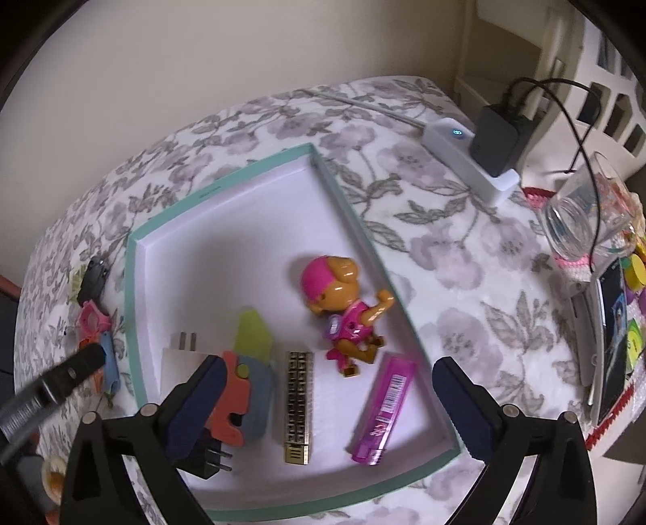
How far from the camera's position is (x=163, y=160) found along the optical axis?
29.5 cm

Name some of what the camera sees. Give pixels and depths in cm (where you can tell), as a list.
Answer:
- teal-rimmed white box [133,283]: 19.8 cm
- white power strip [468,158]: 19.2 cm
- black adapter [499,141]: 14.6 cm
- purple lighter [384,408]: 14.5 cm
- tablet [610,335]
- pink toy dog [343,307]: 15.3 cm

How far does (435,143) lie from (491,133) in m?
0.08

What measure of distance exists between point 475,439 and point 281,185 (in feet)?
0.81

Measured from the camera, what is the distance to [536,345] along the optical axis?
0.15 m

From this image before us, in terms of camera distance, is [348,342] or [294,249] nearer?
[348,342]

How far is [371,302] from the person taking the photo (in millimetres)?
180

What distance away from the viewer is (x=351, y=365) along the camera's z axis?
158mm

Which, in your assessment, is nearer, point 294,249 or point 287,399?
point 287,399

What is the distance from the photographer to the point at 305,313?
18.4 cm

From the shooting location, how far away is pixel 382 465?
0.14m

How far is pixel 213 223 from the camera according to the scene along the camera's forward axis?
0.744 feet

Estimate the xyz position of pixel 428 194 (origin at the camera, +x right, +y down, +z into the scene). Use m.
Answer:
(0.096, -0.085, 0.212)

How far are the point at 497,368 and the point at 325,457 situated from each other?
14.4 centimetres

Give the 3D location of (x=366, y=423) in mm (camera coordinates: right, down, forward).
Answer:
(27, 96, 151)

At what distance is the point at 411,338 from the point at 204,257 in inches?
7.50

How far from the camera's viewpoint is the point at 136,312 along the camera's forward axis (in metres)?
0.19

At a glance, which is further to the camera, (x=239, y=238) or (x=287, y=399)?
(x=239, y=238)
